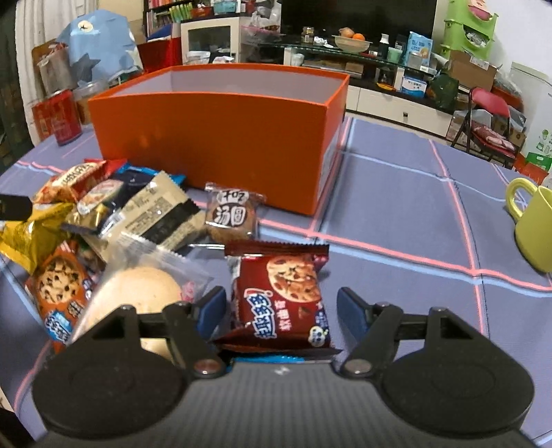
Operator: Locate a blue checked tablecloth and estimate the distance from the camera (inches).
Robot: <397, 214>, 9.5 inches
Operator: What's the range from the camera to the dark red chocolate-chip cookie packet? [inches]
Robot: 5.3
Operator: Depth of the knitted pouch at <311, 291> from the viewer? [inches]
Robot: No knitted pouch in view.
